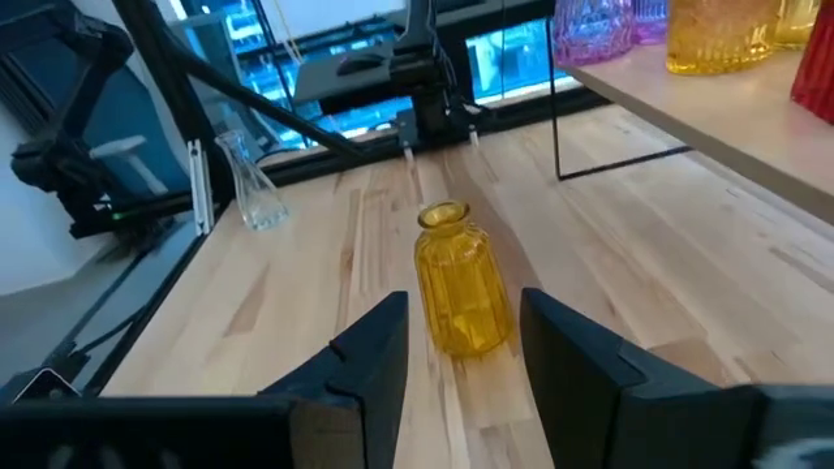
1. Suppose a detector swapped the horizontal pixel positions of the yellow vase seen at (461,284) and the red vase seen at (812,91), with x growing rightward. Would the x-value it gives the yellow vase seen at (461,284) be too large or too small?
Too large.
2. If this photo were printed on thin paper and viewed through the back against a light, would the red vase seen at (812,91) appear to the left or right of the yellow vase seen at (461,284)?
Left.
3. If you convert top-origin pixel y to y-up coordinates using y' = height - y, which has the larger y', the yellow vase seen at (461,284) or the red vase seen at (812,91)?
The red vase.
